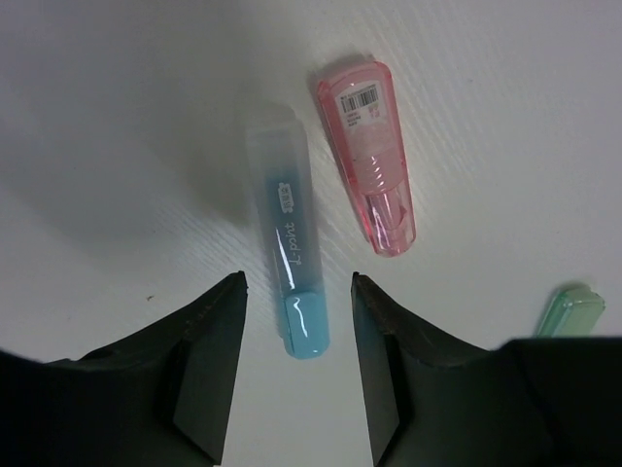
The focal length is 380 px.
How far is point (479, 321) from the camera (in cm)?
21.9
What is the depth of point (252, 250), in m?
0.171
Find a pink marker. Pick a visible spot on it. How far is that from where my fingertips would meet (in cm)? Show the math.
Where the fingertips would meet: at (297, 281), depth ≈ 14.9 cm
Pink marker: at (367, 156), depth ≈ 14.6 cm
Ahead = object depth − fingertip depth = 14.6 − 14.9 = -0.3 cm
Right of the fingertips ≈ 2.7 cm
Down from the fingertips ≈ -4.8 cm
Straight-line distance = √(ahead² + right² + down²) = √((-0.3)² + 2.7² + (-4.8)²) = 5.5 cm
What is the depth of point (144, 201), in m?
0.152
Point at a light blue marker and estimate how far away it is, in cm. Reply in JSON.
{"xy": [290, 243], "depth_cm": 16.2}
